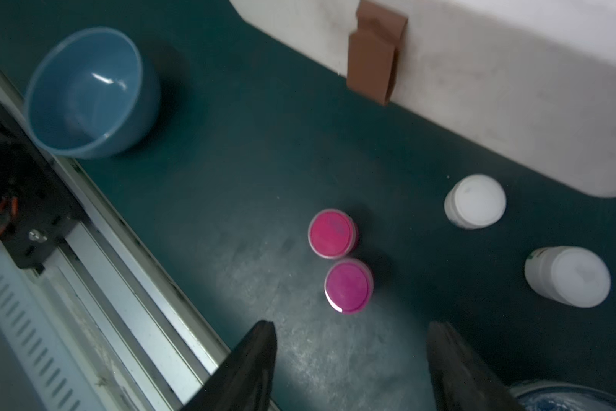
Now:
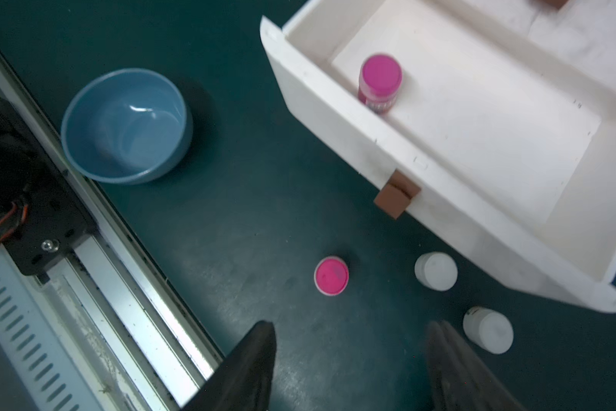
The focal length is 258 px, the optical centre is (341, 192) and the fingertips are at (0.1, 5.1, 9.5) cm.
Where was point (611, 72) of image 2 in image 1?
out of view
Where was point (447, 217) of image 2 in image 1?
[466, 68]
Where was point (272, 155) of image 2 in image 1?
[251, 103]
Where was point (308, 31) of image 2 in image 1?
out of view
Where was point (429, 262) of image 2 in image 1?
[461, 190]
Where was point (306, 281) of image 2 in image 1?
[305, 243]
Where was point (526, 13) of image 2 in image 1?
out of view
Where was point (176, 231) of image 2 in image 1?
[160, 206]
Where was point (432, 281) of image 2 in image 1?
[469, 216]
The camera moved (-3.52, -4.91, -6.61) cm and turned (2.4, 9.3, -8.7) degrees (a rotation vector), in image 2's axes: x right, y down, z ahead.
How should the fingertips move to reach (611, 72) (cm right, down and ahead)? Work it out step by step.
In image 1: out of view, so can't triangulate
Depth ≈ 18.1 cm
Right of the camera ≈ 19.0 cm
Down from the camera ≈ -7.9 cm
Offset = (right, down, depth) - fingertips = (19.0, -7.9, 18.1) - (0.1, 5.1, 9.5) = (18.9, -13.0, 8.6) cm
Between the fingers? no
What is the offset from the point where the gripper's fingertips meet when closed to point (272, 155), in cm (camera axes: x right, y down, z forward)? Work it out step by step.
In image 1: (251, 103)
Lens distortion: small
With the camera's turn undone = (251, 103) rotated by (-2.4, -9.3, 8.7) degrees = (218, 93)
Shift in y = 93 - 155 = -62 px
Pixels from centre = 93 - 192 = -99 px
Depth = (focal length · move down - pixels from centre · move ahead) / shift = (258 · (-4.91) - (-99) · (-6.61)) / (-62) = (-1266.78 - 654.39) / (-62) = -1921.17 / (-62) = 31.0 cm
Right of the camera ≈ -8.4 cm
Down from the camera ≈ -4.1 cm
Offset = (right, down, depth) - fingertips = (-8.4, -4.1, 31.0) - (0.1, 5.1, 9.5) = (-8.5, -9.2, 21.5) cm
Between the fingers? no
